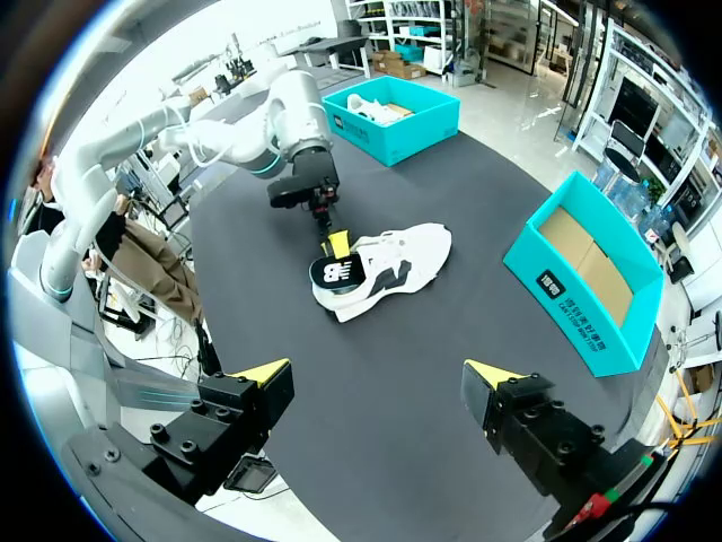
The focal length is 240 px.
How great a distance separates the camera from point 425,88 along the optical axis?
603 mm

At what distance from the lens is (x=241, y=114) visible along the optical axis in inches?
43.09

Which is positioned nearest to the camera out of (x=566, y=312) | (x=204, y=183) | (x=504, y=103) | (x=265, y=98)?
(x=566, y=312)

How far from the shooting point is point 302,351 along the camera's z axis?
0.446 metres

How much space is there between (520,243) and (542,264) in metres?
0.058

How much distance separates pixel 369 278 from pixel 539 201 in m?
0.517

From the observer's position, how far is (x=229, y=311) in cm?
50.6

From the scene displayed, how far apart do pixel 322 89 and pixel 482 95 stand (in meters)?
2.405

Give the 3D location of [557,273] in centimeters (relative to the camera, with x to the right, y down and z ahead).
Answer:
(31.6, -0.7, 33.3)

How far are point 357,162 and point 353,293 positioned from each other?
17.53 inches

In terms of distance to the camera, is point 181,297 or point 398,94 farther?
point 181,297

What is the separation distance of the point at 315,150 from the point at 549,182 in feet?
6.625

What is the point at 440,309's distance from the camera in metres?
0.445

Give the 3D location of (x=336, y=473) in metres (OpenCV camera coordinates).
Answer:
(-0.082, 0.377, 0.336)

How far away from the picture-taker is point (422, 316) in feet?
1.458

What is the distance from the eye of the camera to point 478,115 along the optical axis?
6.437 ft

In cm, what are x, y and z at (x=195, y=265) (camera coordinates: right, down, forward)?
(-58.3, -3.7, 58.9)

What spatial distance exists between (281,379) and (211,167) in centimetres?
137.6

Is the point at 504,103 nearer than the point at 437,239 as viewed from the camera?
No

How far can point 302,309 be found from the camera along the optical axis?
48.2cm

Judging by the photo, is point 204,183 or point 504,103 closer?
point 204,183

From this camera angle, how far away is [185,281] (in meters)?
1.289

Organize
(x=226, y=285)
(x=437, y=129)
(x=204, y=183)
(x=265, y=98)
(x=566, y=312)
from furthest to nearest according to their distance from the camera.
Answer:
(x=265, y=98)
(x=204, y=183)
(x=437, y=129)
(x=226, y=285)
(x=566, y=312)
